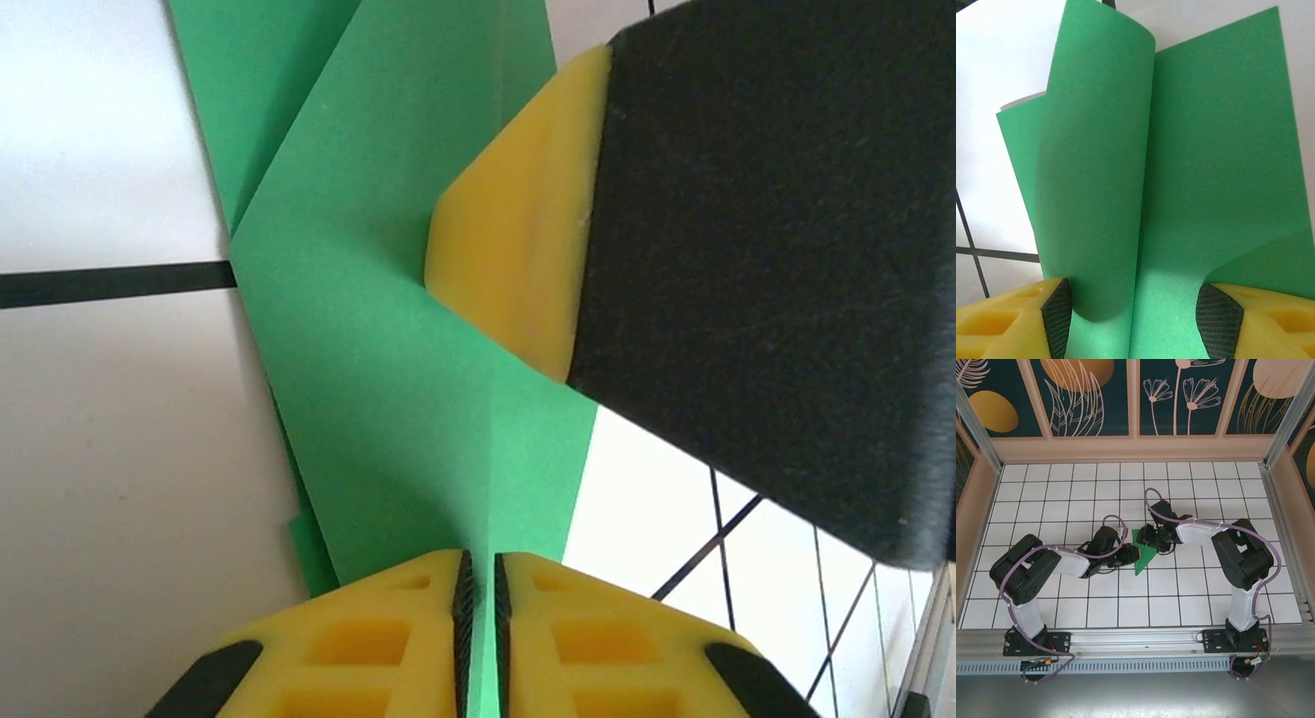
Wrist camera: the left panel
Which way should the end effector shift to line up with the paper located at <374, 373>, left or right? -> It's left for the paper located at <374, 373>.
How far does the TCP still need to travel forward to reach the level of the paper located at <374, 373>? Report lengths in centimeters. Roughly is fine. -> Approx. 1 centimeter.
